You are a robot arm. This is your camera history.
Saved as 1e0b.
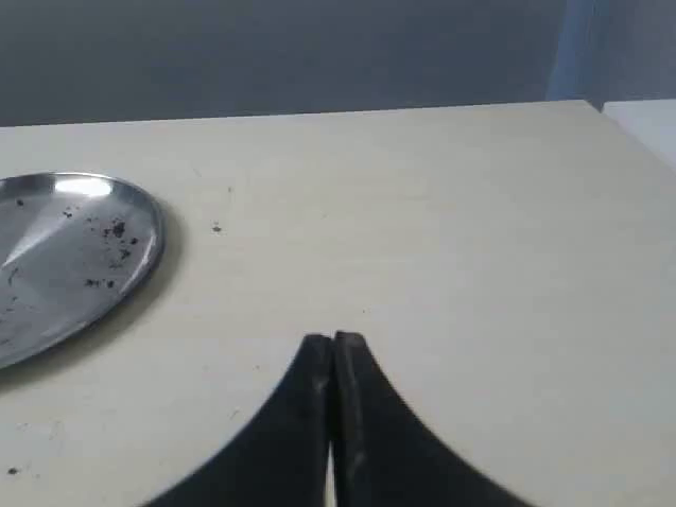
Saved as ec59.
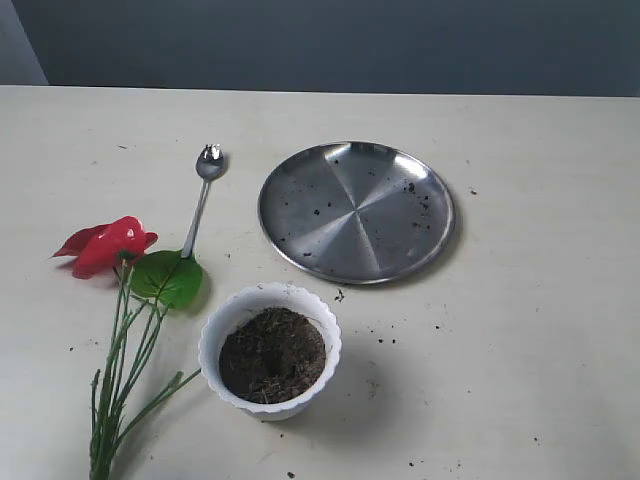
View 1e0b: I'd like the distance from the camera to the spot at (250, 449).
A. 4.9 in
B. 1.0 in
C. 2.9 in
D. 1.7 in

C

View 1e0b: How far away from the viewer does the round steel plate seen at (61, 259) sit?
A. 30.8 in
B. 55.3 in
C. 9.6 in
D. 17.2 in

D

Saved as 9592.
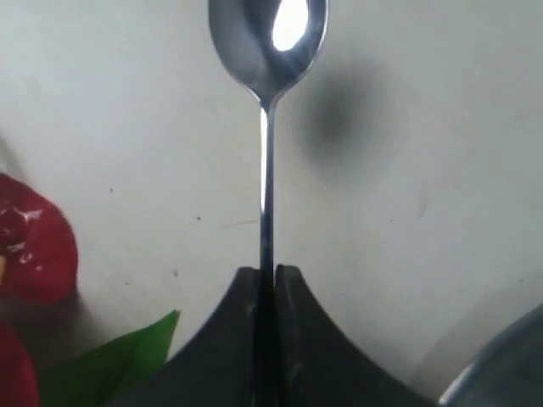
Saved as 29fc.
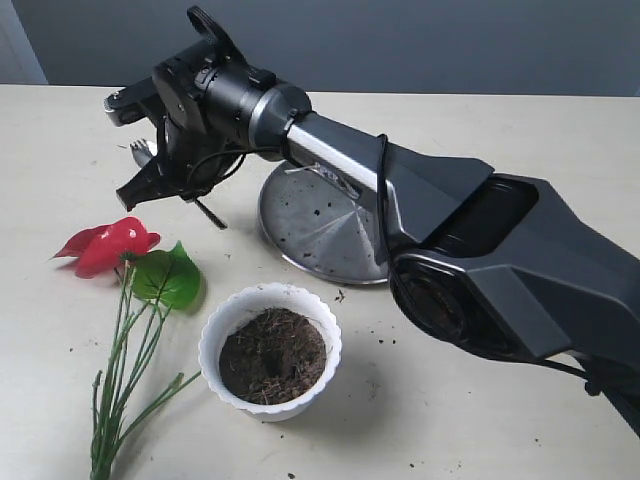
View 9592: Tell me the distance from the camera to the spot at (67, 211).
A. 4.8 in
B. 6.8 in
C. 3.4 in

B

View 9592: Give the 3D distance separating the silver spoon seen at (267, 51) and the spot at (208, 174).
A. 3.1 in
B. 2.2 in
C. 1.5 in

A

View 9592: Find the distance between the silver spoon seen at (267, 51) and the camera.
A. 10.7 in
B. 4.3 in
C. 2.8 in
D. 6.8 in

B

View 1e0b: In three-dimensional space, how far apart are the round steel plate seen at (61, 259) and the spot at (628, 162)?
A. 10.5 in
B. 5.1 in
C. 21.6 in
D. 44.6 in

C

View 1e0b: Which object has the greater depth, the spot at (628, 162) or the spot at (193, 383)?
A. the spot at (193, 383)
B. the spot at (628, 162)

B

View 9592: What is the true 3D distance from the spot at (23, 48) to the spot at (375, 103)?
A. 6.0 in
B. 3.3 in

A

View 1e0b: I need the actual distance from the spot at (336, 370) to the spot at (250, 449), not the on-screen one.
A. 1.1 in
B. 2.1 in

A

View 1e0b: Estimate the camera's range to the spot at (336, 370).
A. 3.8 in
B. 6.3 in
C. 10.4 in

A

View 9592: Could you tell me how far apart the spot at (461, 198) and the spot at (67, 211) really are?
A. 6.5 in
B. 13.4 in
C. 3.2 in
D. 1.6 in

A

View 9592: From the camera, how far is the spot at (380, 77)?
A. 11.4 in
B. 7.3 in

B

